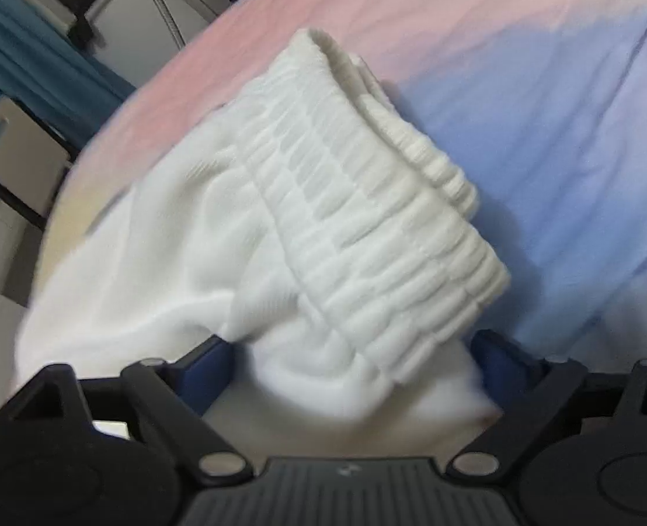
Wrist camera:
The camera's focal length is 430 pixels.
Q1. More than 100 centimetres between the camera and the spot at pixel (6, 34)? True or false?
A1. True

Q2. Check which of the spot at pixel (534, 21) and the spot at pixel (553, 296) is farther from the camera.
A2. The spot at pixel (534, 21)

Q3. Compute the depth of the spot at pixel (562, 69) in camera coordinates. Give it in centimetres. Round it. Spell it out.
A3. Sixteen centimetres

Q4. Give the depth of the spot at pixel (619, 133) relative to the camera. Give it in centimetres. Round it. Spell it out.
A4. Fourteen centimetres

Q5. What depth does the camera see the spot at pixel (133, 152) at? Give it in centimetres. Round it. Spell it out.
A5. Forty-six centimetres

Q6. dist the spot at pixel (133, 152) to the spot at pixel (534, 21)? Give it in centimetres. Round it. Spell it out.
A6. Forty-three centimetres

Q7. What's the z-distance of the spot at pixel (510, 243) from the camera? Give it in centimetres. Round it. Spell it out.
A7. Fifteen centimetres

